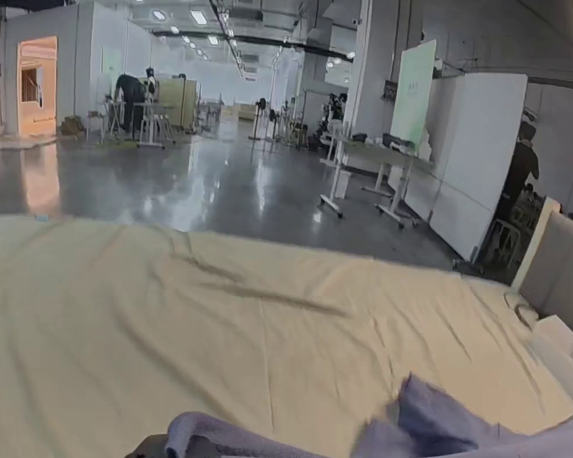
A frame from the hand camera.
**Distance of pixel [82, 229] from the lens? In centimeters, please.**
80 cm from the camera.

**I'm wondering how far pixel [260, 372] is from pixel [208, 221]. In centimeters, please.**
~208 cm

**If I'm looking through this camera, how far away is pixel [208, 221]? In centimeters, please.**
The depth is 245 cm.

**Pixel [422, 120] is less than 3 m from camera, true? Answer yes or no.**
no

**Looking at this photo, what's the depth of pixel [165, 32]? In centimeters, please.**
It's roughly 605 cm from the lens.

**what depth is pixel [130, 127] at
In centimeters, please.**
537 cm, roughly.

